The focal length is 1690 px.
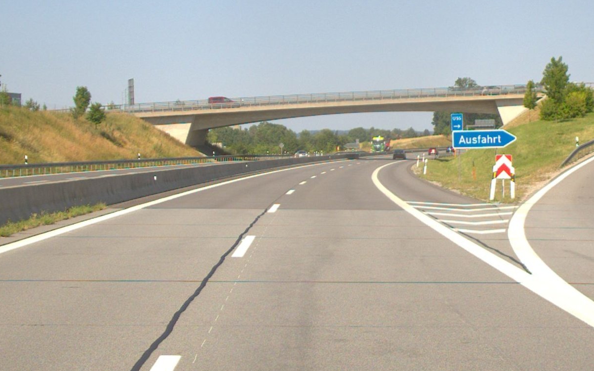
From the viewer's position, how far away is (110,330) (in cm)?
1413

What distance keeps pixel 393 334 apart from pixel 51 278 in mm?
6706

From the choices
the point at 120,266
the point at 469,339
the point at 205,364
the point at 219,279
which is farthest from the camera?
the point at 120,266

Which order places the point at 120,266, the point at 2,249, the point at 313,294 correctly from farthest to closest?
the point at 2,249 > the point at 120,266 > the point at 313,294

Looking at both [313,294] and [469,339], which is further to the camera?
[313,294]

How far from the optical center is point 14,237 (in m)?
28.2

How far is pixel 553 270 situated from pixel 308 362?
995 centimetres

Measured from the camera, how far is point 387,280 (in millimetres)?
19660

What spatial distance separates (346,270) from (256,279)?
1.78 meters

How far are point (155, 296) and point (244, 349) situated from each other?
4.51 metres

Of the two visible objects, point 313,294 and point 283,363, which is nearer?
point 283,363

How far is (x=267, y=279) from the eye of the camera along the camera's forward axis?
1967 cm

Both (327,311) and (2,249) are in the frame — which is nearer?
(327,311)

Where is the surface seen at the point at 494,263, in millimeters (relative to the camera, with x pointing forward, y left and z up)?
(22648, -2660, -1045)

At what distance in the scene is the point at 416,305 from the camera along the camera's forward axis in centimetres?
1648

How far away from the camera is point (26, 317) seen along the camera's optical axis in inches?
598

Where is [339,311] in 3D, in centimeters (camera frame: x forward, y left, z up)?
(1595, -41, -118)

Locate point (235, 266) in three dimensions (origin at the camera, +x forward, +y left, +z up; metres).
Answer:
(21.61, 0.79, -1.04)

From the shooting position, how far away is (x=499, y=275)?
2022cm

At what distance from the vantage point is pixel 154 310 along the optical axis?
15.8m

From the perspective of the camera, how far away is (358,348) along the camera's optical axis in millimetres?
12951

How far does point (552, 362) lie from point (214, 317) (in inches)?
157

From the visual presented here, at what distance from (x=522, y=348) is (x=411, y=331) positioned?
1337mm
